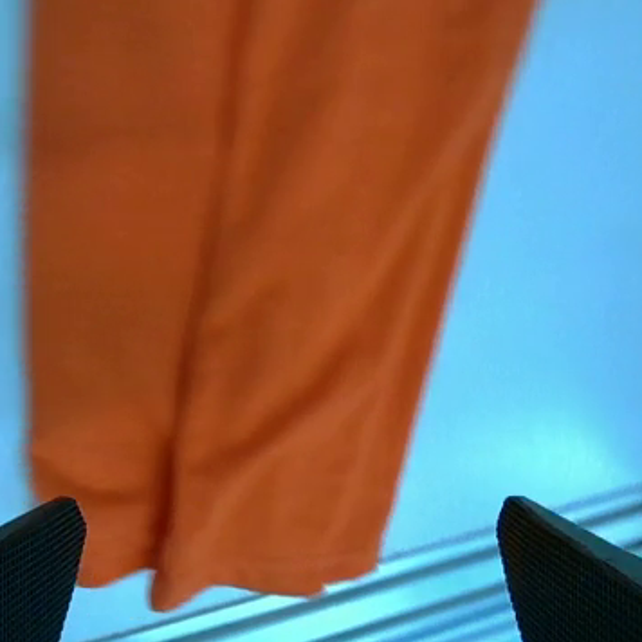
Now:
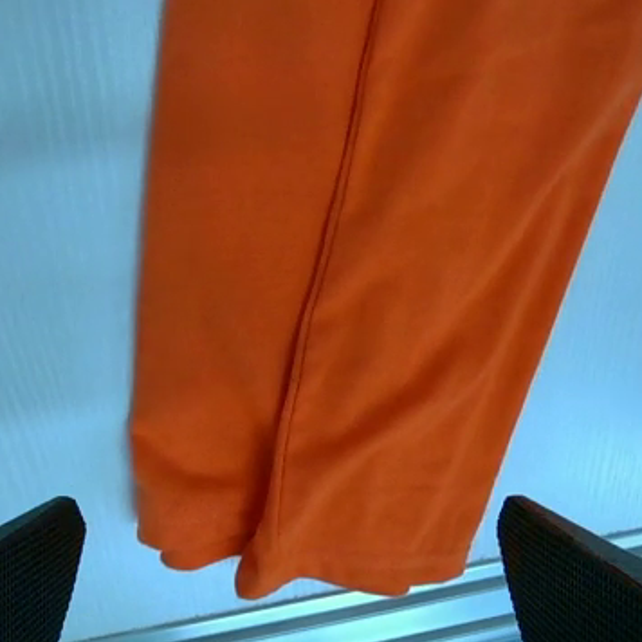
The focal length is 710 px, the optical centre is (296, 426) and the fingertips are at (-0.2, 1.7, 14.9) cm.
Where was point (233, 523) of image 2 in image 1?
[141, 537]
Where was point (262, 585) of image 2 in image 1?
[175, 596]
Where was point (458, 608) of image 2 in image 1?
[380, 603]
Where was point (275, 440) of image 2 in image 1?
[175, 453]
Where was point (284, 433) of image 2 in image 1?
[183, 445]
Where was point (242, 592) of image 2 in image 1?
[156, 605]
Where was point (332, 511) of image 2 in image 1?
[240, 518]
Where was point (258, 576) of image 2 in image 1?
[171, 587]
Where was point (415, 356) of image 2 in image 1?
[309, 358]
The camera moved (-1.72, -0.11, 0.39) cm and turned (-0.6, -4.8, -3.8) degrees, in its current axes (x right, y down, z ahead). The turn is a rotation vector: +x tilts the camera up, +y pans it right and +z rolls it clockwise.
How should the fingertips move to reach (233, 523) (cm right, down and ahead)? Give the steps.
In image 1: (141, 537)
Lens distortion: small
Corrected for the turn = (141, 537) rotated by (0.6, 4.8, 3.8) degrees = (196, 519)
Parallax in x = 196 - 233 = -37 px
Pixels from centre = 196 - 296 = -100 px
Depth = (focal length * move right - pixels from centre * move ahead) / parallax = (710 * (-1.72) - (-100) * 0.39) / (-37) = (-1221.2 - (-39)) / (-37) = -1182.2 / (-37) = 32.0 cm
Right of the camera = (x - centre x) * depth / focal length = (233 - 296) * 32.0 / 710 = -2.8 cm
Down from the camera = (y - centre y) * depth / focal length = (523 - 426) * 32.0 / 710 = 4.4 cm
Offset = (right, down, depth) - fingertips = (-2.8, 4.4, 32.0) - (-0.2, 1.7, 14.9) = (-2.6, 2.7, 17.1) cm
Is that point where the fingertips would close? no
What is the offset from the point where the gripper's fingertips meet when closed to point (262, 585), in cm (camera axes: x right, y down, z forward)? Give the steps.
In image 1: (175, 596)
Lens distortion: small
Corrected for the turn = (175, 596) rotated by (0.6, 4.8, 3.8) degrees = (225, 580)
Parallax in x = 225 - 262 = -37 px
Pixels from centre = 225 - 296 = -71 px
Depth = (focal length * move right - pixels from centre * move ahead) / parallax = (710 * (-1.72) - (-71) * 0.39) / (-37) = (-1221.2 - (-27.69)) / (-37) = -1193.51 / (-37) = 32.3 cm
Right of the camera = (x - centre x) * depth / focal length = (262 - 296) * 32.3 / 710 = -1.5 cm
Down from the camera = (y - centre y) * depth / focal length = (585 - 426) * 32.3 / 710 = 7.2 cm
Offset = (right, down, depth) - fingertips = (-1.5, 7.2, 32.3) - (-0.2, 1.7, 14.9) = (-1.3, 5.5, 17.4) cm
Is that point where the fingertips would close? no
